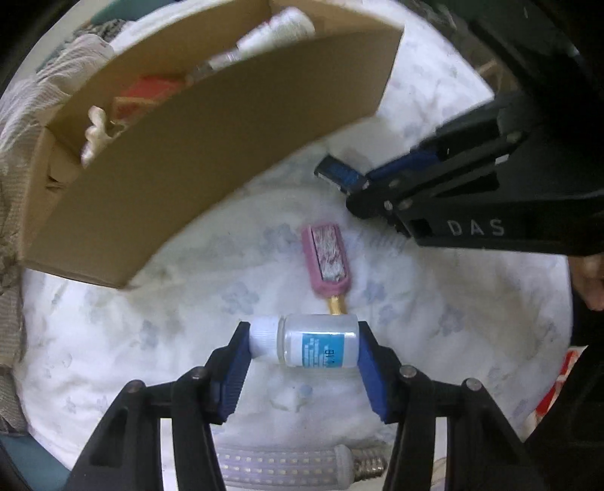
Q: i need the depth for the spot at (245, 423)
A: Around 124 mm.
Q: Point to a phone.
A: Not in view.
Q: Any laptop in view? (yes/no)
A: No.
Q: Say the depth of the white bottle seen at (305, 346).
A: Around 105 mm.
